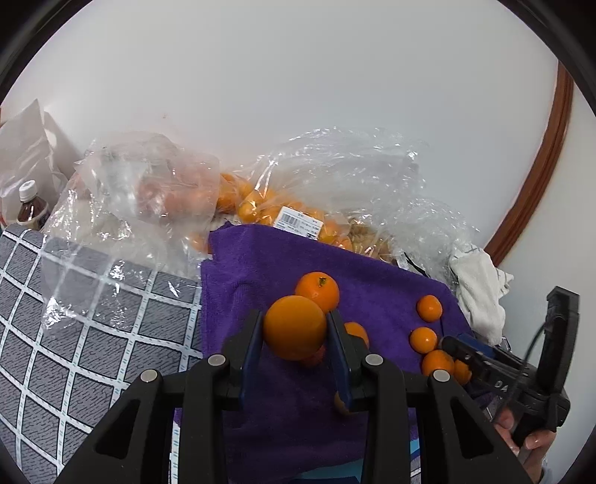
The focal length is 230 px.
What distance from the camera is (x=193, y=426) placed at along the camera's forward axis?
0.045m

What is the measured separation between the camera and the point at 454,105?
281 mm

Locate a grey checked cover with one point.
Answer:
[75,335]

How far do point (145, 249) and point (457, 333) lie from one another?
401mm

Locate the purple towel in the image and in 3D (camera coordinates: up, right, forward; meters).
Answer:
(261,268), at (-0.009, -0.029, 0.199)

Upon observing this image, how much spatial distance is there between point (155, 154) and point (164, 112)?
0.137 meters

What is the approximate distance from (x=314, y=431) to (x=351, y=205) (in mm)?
313

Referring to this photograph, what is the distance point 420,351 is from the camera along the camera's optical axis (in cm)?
21.7

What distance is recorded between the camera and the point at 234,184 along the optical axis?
0.298 m

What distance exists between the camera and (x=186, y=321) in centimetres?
15.6

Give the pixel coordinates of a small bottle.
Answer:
[32,209]

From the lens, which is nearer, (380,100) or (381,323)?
(381,323)

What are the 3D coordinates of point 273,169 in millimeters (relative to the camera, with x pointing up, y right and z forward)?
(120, -28, 292)

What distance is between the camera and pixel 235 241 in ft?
0.707

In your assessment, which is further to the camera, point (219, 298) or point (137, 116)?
point (137, 116)

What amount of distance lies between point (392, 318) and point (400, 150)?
0.286 m

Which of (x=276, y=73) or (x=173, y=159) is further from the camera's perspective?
(x=276, y=73)

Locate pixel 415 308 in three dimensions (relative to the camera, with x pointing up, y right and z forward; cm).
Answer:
(-7.2, 17.4, 29.0)

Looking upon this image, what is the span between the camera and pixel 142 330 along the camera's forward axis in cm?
13.5

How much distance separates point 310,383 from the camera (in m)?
0.155
